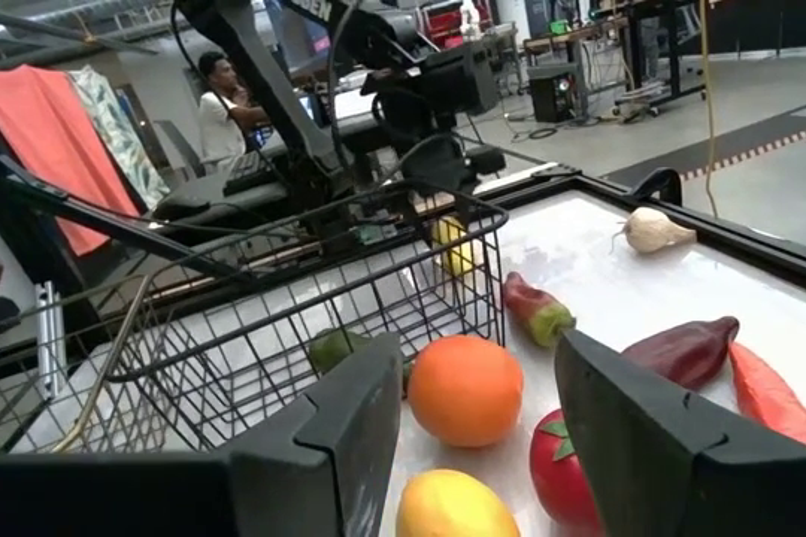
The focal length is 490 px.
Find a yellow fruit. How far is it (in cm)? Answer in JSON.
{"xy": [451, 507], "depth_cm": 23.3}
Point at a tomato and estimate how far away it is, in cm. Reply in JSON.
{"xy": [561, 485], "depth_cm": 23.1}
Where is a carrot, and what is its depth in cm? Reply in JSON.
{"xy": [770, 403], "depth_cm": 26.6}
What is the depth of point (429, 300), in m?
0.545
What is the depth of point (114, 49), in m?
4.374
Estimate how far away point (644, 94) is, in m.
4.579
